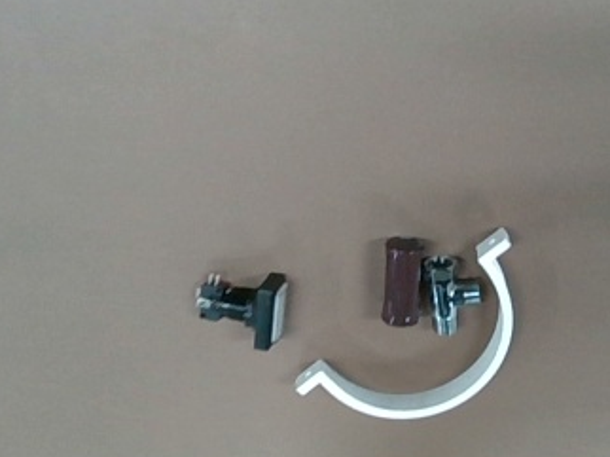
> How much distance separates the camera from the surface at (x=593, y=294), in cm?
54 cm
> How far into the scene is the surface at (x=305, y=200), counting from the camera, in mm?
535 mm
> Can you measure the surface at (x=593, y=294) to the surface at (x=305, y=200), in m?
0.23 m
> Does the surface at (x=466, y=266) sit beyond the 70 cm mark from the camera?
no
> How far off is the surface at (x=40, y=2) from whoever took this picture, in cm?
51 cm
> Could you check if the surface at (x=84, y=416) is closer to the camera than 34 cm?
no
